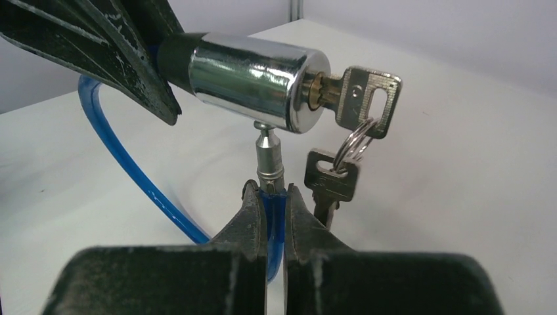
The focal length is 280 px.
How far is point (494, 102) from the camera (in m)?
0.449
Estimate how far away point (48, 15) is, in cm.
10.3
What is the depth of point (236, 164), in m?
0.357
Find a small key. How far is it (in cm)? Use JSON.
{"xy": [331, 185], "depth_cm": 9.7}
